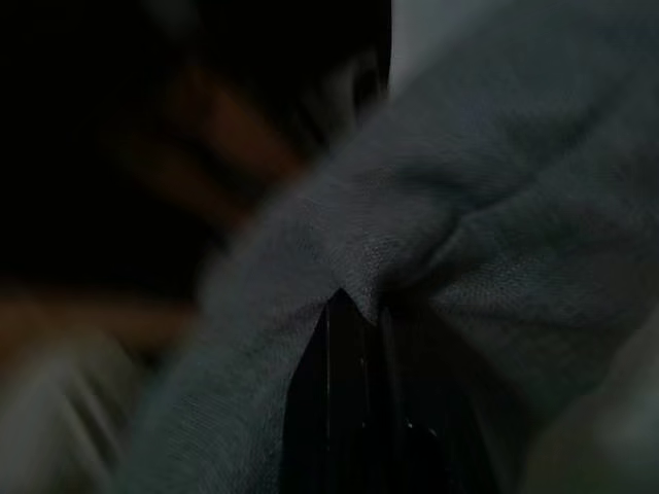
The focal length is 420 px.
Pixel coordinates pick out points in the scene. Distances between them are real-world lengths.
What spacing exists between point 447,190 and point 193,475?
0.089 meters

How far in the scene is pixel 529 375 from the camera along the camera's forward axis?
3.89 inches

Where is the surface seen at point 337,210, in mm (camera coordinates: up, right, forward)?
(8, 2, 107)

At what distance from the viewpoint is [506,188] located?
0.322ft

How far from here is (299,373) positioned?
0.079m

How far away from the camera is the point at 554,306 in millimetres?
102

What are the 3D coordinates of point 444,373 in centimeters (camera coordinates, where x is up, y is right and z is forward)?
(-2.4, 2.1, 7.5)

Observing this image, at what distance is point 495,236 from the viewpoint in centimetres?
9.9

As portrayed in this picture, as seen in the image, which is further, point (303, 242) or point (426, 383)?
point (303, 242)

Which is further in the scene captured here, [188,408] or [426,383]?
[188,408]

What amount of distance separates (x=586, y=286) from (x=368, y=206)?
58 millimetres

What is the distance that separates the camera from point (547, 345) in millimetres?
99

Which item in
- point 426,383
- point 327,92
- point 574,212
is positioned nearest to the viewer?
point 426,383

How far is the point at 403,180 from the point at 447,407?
0.183 feet

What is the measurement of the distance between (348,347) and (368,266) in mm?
24

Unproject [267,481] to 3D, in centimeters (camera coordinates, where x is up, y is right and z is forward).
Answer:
(-5.2, -1.4, 9.1)

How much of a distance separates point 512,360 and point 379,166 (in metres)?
0.058

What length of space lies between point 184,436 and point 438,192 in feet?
0.282

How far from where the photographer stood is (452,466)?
0.060 meters

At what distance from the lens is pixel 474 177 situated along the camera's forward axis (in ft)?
0.331

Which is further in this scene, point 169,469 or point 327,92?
point 327,92

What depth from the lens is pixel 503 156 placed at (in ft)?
0.329

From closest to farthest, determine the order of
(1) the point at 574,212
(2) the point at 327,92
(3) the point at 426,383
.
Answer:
1. (3) the point at 426,383
2. (1) the point at 574,212
3. (2) the point at 327,92
